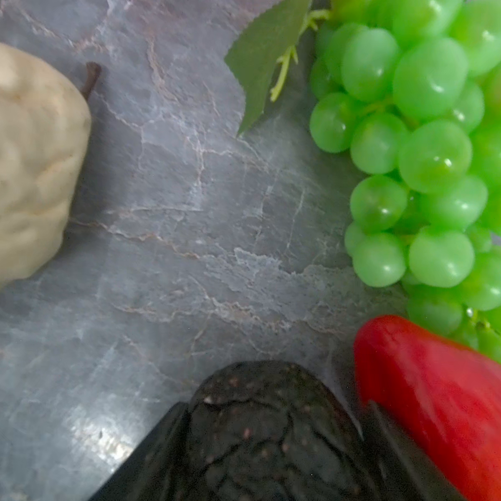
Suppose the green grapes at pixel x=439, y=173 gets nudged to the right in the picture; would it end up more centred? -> no
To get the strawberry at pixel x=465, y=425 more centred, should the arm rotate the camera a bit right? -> yes
